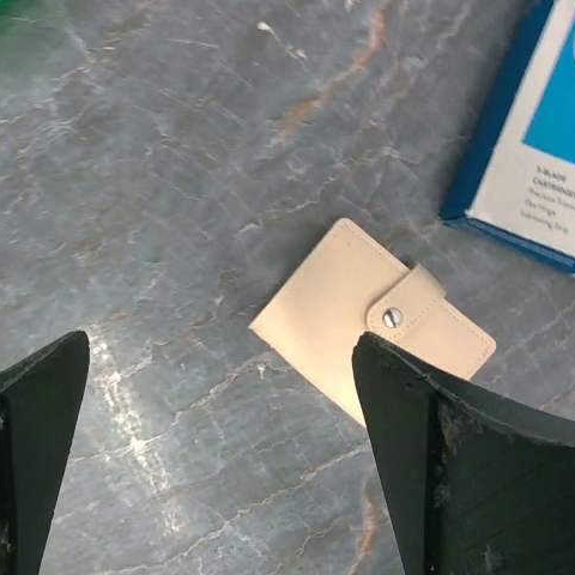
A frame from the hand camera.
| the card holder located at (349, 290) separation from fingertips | 112 mm. |
